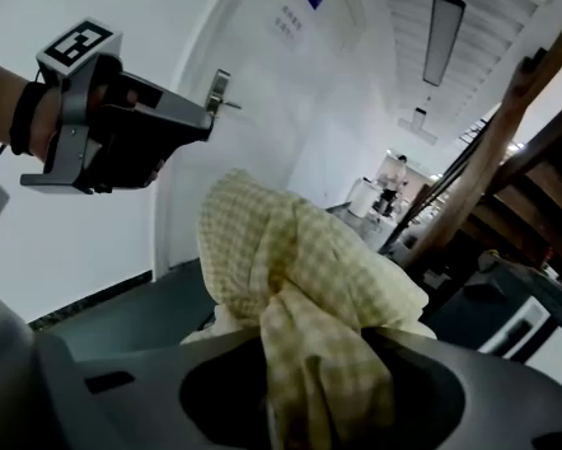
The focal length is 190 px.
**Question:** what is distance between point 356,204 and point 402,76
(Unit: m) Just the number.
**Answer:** 2.535

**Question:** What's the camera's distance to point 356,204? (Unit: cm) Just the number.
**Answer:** 383.1

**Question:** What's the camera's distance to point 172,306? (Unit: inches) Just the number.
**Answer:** 40.0

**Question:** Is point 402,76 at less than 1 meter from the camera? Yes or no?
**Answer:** No

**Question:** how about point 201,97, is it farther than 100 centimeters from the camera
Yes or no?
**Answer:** No

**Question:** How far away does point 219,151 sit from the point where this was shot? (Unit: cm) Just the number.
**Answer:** 101.4

